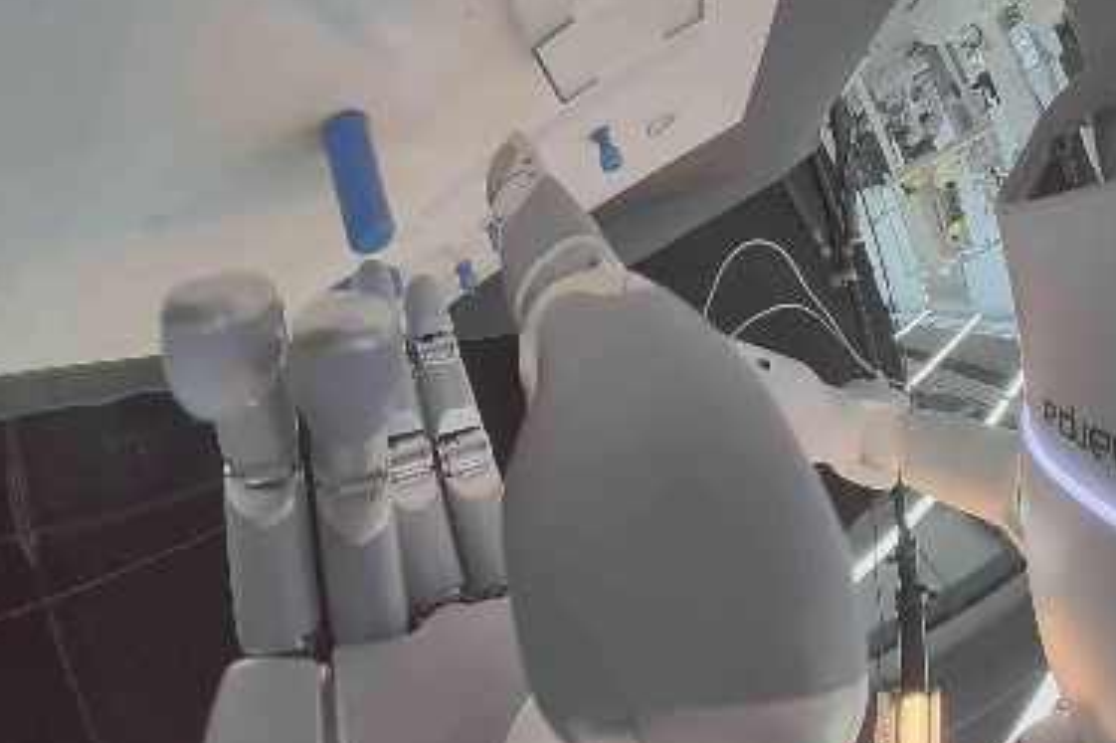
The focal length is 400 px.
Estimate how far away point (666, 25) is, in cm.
13.7
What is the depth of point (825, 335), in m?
0.66
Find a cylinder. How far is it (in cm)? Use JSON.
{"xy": [368, 222], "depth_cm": 12.1}
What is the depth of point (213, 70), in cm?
8.4
